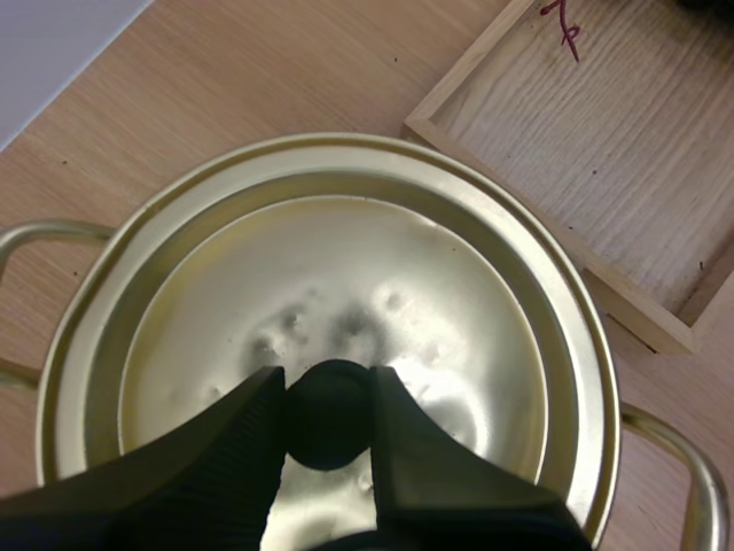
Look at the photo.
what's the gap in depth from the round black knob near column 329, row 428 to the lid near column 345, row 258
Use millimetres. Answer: 23 millimeters
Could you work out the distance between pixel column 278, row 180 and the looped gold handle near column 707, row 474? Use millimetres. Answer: 145 millimeters
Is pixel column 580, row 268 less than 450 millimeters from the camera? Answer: yes
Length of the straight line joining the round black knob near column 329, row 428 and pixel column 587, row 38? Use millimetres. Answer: 223 millimeters
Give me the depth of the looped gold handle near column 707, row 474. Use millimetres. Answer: 114 millimeters
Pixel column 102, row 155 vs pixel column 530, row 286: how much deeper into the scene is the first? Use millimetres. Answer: 75 millimeters
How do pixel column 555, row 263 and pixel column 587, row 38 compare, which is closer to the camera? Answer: pixel column 555, row 263
